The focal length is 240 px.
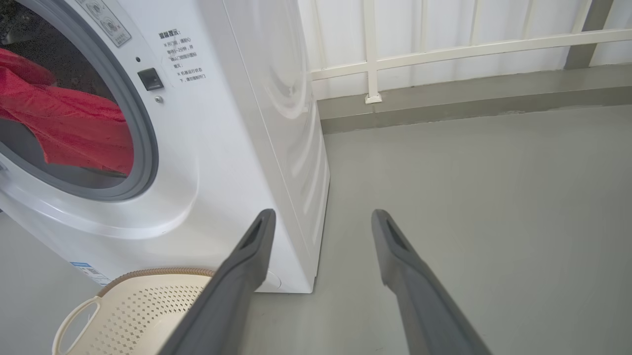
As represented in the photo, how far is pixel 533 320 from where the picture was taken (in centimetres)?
36.5

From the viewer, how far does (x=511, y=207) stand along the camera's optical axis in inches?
21.30

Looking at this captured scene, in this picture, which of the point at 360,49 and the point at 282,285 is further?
the point at 360,49

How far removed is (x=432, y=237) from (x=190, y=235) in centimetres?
48.7

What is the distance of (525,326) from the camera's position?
363 millimetres

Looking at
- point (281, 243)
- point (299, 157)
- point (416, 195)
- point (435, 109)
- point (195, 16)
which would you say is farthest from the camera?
point (435, 109)

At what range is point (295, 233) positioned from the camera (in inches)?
15.25

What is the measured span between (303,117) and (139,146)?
28.1 cm

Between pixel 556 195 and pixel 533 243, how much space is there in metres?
0.169

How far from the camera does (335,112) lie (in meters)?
1.003

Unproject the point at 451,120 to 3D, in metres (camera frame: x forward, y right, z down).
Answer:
(0.892, 0.515, -0.211)

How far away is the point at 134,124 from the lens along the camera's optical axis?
0.961ft

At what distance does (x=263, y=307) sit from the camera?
487 millimetres

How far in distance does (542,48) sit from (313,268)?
110.3 centimetres

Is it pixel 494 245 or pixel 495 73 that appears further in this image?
pixel 495 73

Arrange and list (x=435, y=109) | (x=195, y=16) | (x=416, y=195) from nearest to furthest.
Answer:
(x=195, y=16), (x=416, y=195), (x=435, y=109)

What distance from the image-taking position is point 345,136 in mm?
967

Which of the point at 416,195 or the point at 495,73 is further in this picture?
the point at 495,73

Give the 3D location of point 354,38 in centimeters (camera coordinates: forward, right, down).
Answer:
(89.2, 15.2, -51.6)

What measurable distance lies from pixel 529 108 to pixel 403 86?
46.0 cm

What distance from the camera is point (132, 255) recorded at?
469mm

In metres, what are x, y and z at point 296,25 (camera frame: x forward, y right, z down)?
(0.497, -0.034, -0.313)

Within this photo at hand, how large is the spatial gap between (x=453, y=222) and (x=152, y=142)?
23.62 inches
